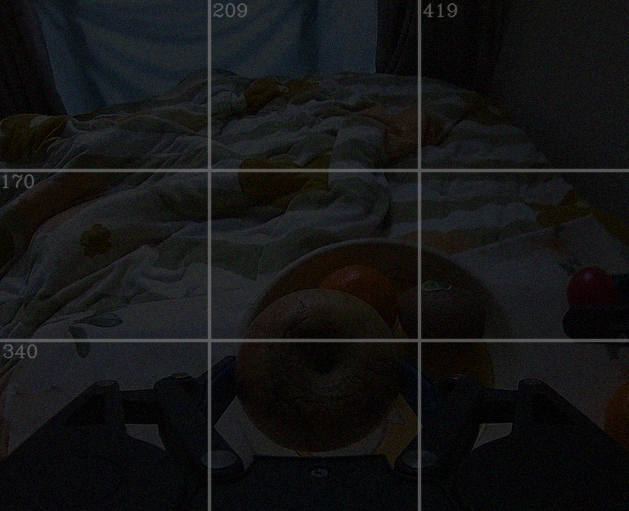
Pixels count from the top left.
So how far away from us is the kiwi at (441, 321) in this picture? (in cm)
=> 20.1 centimetres
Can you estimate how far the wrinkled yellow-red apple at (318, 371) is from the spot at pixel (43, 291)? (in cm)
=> 61.6 centimetres
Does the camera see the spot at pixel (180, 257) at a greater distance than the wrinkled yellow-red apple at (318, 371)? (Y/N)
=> Y
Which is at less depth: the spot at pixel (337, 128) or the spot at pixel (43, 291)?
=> The spot at pixel (43, 291)
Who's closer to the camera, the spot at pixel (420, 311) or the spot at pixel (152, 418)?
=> The spot at pixel (152, 418)
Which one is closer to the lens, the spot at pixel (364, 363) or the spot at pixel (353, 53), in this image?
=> The spot at pixel (364, 363)
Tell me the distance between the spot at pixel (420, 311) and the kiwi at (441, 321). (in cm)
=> 1.6 centimetres
